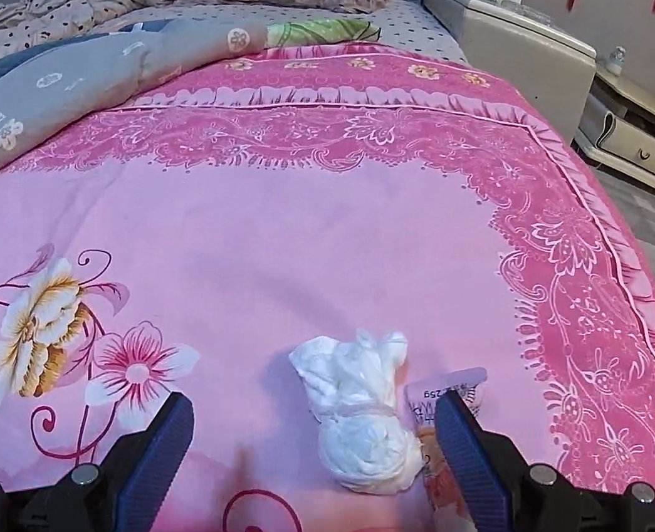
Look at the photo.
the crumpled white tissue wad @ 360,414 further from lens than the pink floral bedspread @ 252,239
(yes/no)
no

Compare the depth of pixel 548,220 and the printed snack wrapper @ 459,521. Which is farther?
pixel 548,220

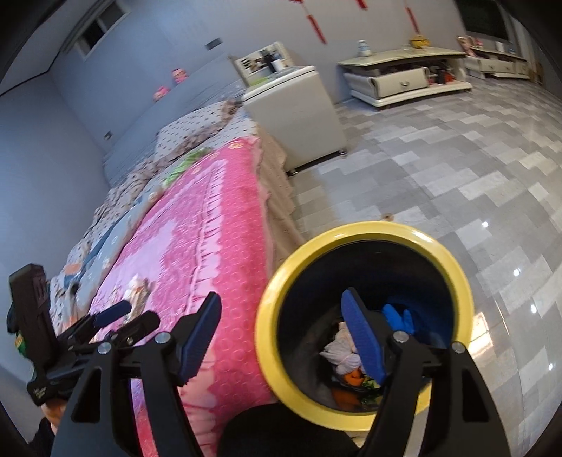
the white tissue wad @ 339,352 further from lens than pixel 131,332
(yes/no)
yes

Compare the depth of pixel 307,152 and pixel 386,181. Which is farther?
pixel 307,152

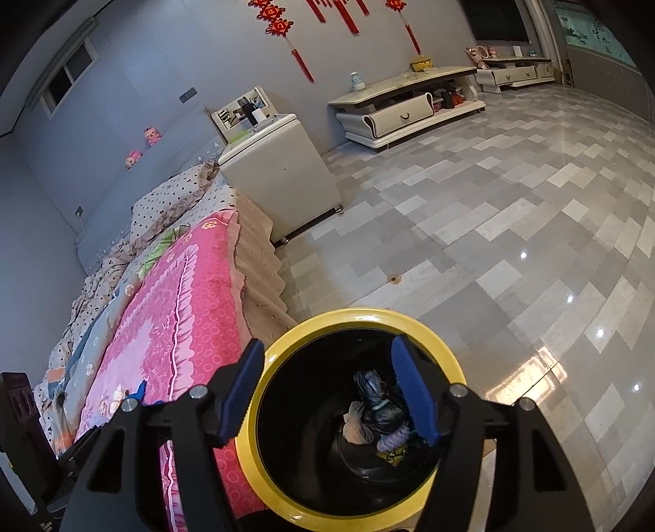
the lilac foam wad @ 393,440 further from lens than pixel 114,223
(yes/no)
no

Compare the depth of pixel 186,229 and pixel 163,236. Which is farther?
pixel 163,236

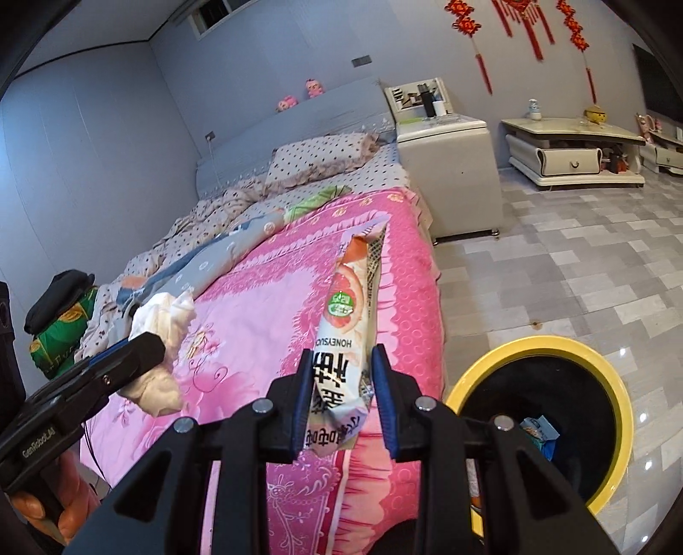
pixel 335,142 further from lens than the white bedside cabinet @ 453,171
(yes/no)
yes

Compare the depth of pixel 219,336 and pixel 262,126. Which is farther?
pixel 262,126

